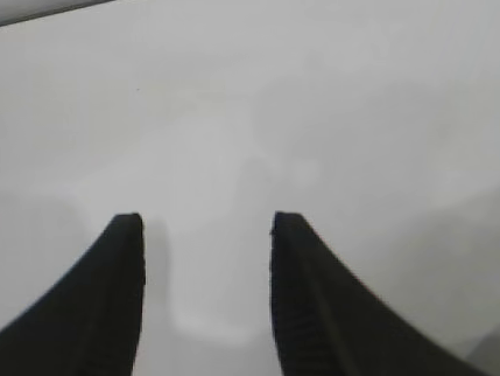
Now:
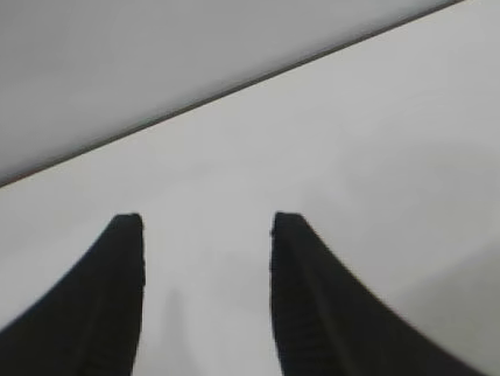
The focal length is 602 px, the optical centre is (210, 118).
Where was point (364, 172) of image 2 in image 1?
[376, 88]
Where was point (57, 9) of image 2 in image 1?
out of view
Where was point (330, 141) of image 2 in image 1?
[343, 48]
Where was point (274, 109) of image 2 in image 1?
out of view
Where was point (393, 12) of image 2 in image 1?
out of view
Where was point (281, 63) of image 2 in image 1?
out of view
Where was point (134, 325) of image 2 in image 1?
on the gripper
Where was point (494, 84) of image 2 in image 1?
out of view
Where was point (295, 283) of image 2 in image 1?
on the gripper
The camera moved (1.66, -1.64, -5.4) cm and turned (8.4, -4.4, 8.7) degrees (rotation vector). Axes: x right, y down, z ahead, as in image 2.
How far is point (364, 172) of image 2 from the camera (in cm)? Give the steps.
Same point in image 1: (376, 88)
Lens distortion: small
Corrected for the turn = (376, 88) rotated by (-8.4, 4.4, -8.7) degrees = (427, 147)
Shift in x = 427 - 364 = 63 px
Pixels from centre = 427 - 210 = 217 px
Depth = (focal length * move right - pixels from centre * move ahead) / shift = (602 * 1.66 - 217 * (-5.4)) / 63 = (999.32 - (-1171.8)) / 63 = 2171.12 / 63 = 34.5 cm
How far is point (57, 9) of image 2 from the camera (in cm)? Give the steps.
Same point in image 1: out of view, so can't triangulate
Depth: about 26.0 cm
